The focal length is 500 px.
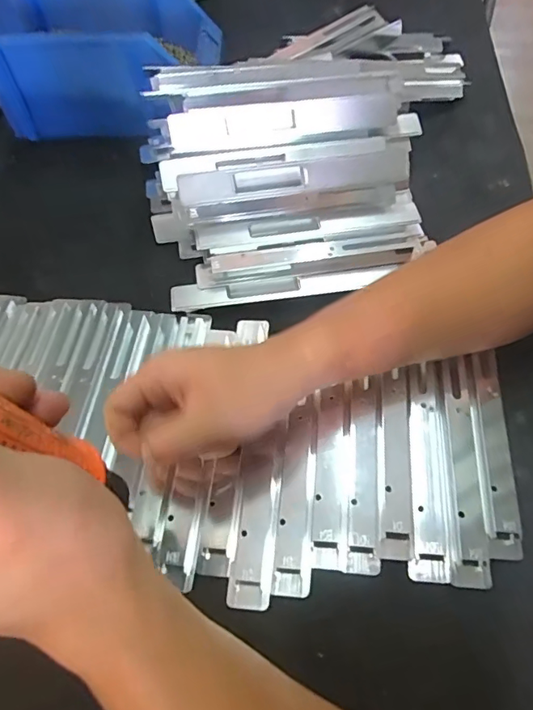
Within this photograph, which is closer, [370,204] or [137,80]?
[370,204]

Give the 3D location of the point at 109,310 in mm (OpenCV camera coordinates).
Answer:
(-140, -39, 449)

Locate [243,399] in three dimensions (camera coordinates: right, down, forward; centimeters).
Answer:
(-1.4, 2.8, 30.6)

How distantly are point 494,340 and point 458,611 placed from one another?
19.1 centimetres

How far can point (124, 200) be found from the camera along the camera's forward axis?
1.770 feet

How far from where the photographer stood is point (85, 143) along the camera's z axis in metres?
0.576

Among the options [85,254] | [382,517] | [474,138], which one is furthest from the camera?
[474,138]

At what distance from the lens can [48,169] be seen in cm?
55.7

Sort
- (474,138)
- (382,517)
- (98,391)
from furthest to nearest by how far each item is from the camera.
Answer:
(474,138) > (98,391) > (382,517)

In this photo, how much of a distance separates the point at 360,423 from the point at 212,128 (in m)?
0.291

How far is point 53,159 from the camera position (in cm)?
56.6

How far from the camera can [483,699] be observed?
0.292m

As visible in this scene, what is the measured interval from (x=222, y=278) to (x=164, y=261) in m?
0.076

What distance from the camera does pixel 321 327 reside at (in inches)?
12.79

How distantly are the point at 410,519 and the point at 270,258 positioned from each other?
0.249 meters

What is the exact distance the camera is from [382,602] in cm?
32.7

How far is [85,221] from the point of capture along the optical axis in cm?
52.9

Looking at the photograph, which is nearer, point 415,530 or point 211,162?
point 415,530

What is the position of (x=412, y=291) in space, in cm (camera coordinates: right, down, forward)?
(10.1, -4.4, 34.0)

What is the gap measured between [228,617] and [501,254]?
308 millimetres

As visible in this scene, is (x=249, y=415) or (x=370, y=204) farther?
(x=370, y=204)

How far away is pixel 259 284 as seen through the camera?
45.1cm

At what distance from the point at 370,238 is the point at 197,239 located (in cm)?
16.0
